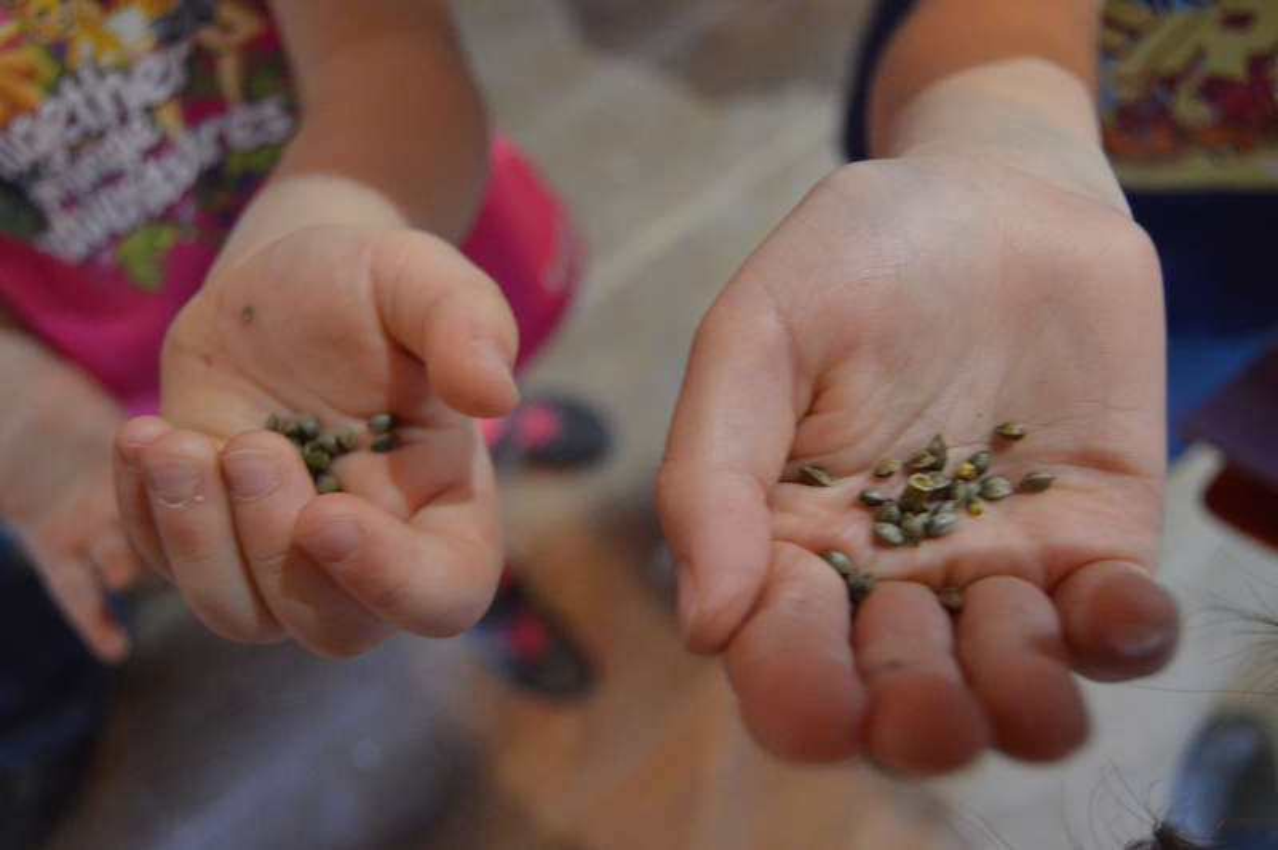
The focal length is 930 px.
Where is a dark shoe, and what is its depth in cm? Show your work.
Pixel: (548, 435)
Opposite edges: (484, 436), (607, 433)
Apparent span = √((607 − 484)² + (436 − 433)²) = 123 px
True span ≈ 6.0 cm
Depth = focal length × true span ÷ apparent span = 930 × 6.0 ÷ 123 = 45.4 cm
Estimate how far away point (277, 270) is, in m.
0.225
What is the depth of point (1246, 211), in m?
0.270
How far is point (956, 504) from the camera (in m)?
0.201
